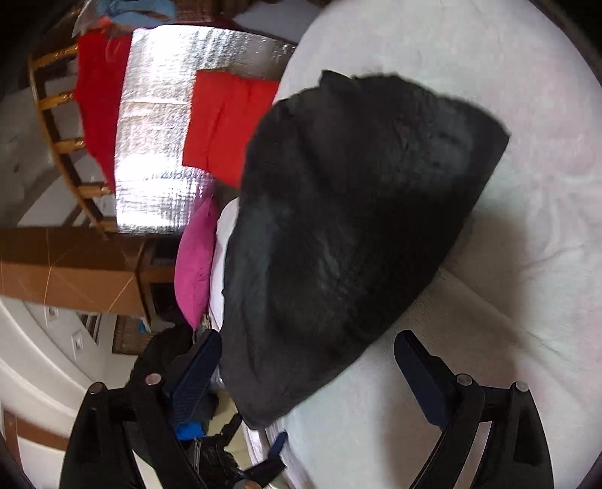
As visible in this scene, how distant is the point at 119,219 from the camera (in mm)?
849

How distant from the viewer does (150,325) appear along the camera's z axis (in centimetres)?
114.2

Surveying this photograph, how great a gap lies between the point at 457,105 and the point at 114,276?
50.47 inches

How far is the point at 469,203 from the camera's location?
0.298 feet

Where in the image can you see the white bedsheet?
[527, 187]

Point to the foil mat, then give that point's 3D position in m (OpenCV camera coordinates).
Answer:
(158, 131), at (-0.582, -0.530, 0.667)

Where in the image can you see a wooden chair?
(55,102)

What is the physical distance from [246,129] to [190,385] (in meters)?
0.703

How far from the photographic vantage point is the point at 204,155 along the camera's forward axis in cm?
71.8

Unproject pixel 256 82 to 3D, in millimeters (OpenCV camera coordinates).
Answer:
(-150, -565, 538)

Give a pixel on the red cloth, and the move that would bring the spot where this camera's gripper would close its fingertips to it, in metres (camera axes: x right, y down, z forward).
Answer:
[225, 120], offset (-0.254, -0.500, 0.475)

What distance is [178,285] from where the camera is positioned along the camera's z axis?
70.8 centimetres

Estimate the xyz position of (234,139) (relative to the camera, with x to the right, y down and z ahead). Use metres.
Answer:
(-0.222, -0.395, 0.628)

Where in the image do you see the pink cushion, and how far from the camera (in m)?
(196, 263), 0.626 m

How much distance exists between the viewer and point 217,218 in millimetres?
830

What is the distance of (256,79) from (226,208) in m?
0.454

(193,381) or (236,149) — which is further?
(236,149)

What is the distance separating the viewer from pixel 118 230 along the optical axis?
3.099 ft

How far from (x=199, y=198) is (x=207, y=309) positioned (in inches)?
19.95

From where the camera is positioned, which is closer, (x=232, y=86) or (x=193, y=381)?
(x=193, y=381)

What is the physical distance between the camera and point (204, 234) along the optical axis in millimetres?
696

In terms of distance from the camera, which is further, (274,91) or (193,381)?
(274,91)
